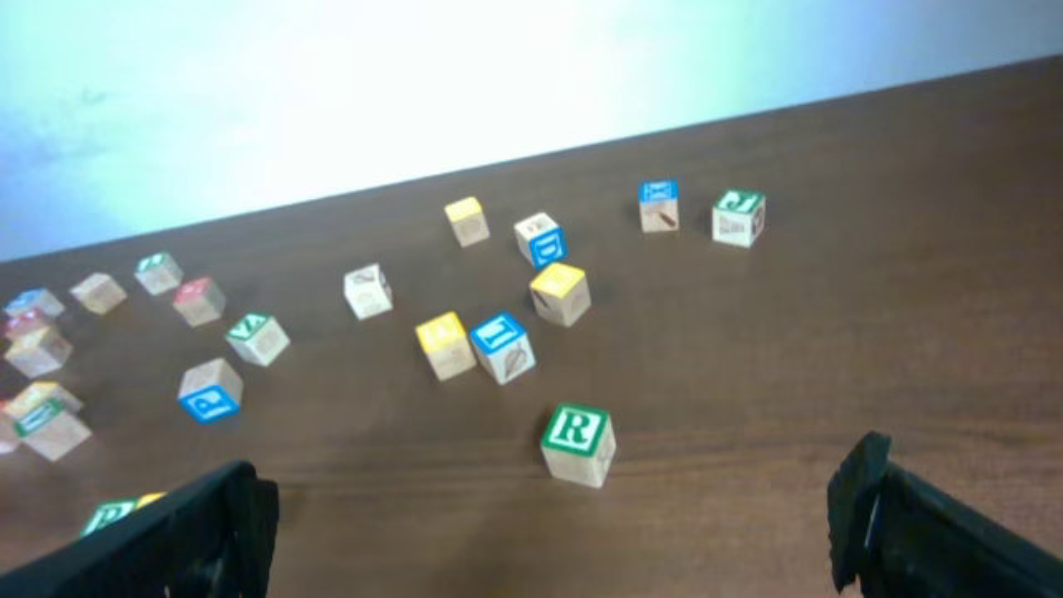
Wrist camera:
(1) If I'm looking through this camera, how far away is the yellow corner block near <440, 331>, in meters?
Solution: The yellow corner block near <440, 331> lies at roughly 0.378 m from the camera.
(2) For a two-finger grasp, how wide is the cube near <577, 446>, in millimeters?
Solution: For the cube near <577, 446>, the width is 39 mm.
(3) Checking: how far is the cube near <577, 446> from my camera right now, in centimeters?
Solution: The cube near <577, 446> is at a depth of 28.3 cm.
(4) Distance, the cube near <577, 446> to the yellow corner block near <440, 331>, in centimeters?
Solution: Straight-line distance, the cube near <577, 446> to the yellow corner block near <440, 331>: 13.9 cm.
